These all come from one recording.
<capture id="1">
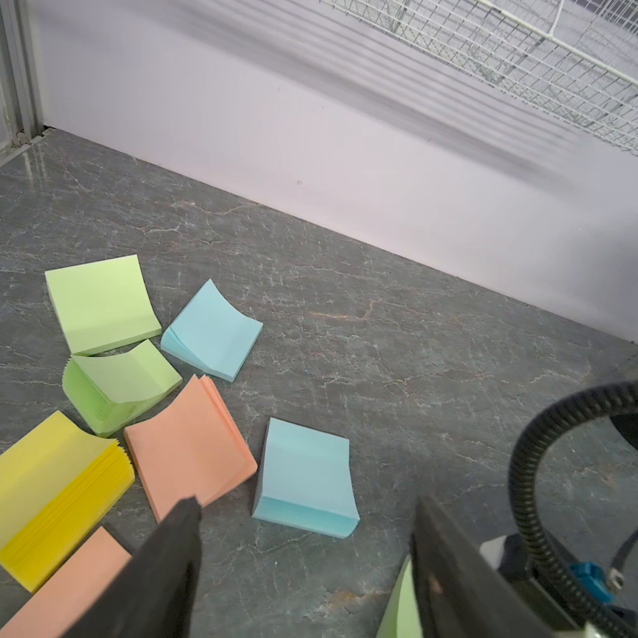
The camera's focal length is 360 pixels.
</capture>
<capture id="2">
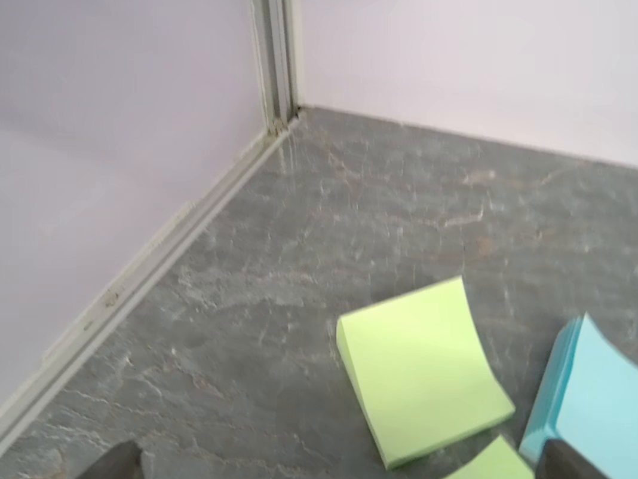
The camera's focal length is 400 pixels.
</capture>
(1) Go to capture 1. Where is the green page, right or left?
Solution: Left
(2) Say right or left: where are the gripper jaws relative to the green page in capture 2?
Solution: Left
